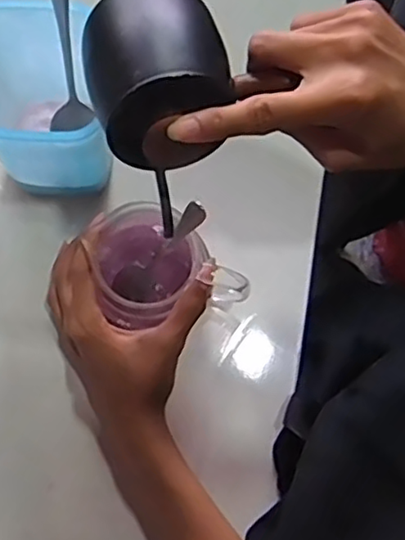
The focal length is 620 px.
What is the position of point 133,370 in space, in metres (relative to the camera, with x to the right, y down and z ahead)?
(-0.049, 0.069, 0.431)

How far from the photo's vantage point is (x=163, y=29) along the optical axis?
324mm

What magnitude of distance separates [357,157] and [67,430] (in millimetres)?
301

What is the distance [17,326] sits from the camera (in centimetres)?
49.7

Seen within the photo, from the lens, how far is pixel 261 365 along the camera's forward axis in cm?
50.5

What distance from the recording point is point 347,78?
30.0 cm

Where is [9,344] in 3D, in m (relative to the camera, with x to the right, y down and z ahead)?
(-0.158, 0.061, 0.493)

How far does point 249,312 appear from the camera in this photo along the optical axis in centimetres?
51.2

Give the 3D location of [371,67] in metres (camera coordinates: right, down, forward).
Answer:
(0.079, -0.097, 0.305)

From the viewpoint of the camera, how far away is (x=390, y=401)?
402 mm

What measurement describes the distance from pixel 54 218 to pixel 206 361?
0.567 feet

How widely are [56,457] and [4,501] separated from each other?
2.03 inches

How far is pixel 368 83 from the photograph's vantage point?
0.300 meters

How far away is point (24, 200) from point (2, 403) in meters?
0.167

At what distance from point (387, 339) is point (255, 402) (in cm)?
11.1

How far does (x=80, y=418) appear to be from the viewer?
484 mm

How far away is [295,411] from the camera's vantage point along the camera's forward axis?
1.580 feet
